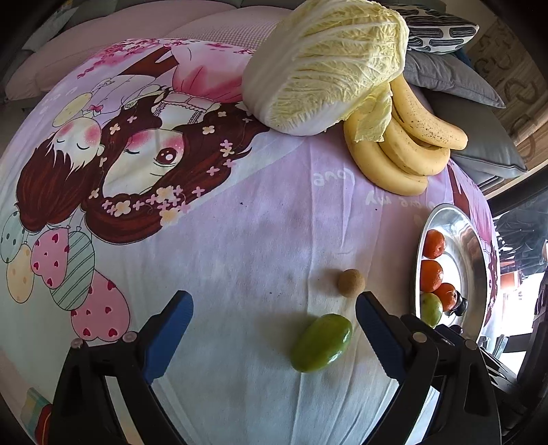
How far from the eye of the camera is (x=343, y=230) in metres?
0.20

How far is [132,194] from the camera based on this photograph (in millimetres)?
157

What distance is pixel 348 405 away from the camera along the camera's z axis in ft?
0.48

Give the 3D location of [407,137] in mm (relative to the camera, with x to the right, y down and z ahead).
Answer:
(150, -109, 180)

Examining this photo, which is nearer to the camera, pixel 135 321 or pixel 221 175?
pixel 135 321

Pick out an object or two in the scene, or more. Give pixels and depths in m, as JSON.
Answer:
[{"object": "small brown round fruit", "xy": [349, 281], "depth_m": 0.170}, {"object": "green fruit", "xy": [322, 344], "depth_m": 0.137}, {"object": "bowl", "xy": [451, 219], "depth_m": 0.231}, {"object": "printed pink cloth", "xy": [239, 239], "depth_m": 0.169}]

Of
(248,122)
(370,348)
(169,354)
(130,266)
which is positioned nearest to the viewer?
(169,354)

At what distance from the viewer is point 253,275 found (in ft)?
0.54

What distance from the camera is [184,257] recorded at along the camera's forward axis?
6.08 inches

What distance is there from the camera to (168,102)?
0.18m

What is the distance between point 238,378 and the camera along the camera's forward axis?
13.7 cm

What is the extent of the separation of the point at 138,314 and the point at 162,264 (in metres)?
0.05

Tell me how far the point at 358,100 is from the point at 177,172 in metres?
0.17

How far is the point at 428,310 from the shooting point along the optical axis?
0.545 feet

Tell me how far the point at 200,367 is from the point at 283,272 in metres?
0.10

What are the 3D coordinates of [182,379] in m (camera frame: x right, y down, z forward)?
(-0.071, 0.113, 0.125)

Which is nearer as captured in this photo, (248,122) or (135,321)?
(135,321)

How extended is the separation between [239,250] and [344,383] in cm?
15.8
